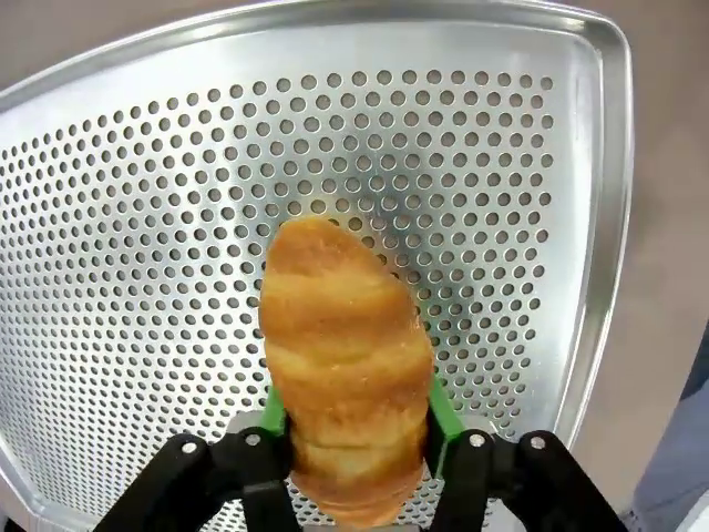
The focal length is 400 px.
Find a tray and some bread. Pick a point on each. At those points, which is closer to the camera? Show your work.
Tray: at (459, 132), depth ≈ 12.5 cm
Bread: at (348, 346), depth ≈ 10.4 cm
Comparison: 10.4 < 12.5
Closer to the camera: bread
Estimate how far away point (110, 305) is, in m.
0.152
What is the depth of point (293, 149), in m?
0.128
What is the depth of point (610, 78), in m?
0.110
